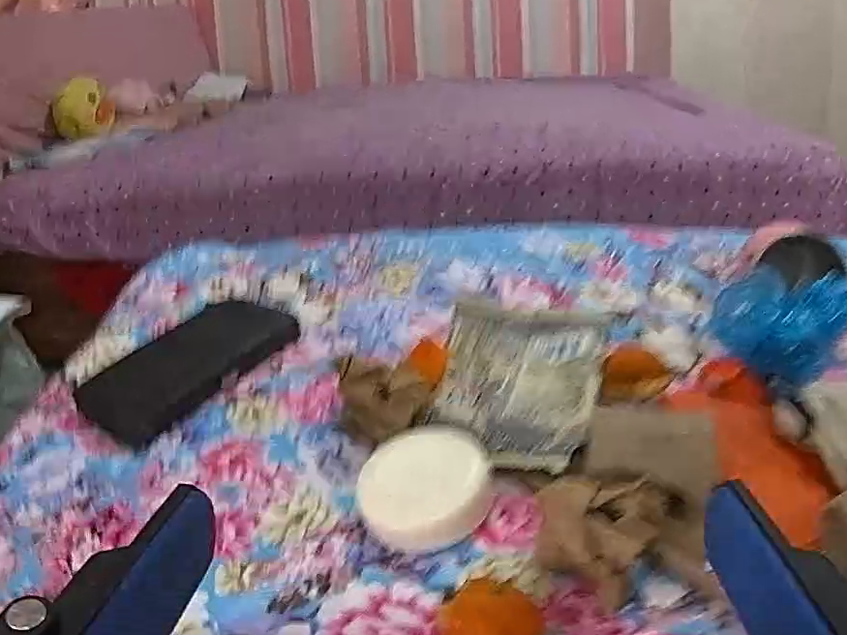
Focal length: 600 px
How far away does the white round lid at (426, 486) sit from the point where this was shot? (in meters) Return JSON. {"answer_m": 0.247}
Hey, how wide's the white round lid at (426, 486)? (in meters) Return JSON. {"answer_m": 0.059}
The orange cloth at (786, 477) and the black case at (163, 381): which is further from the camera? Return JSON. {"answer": "black case"}
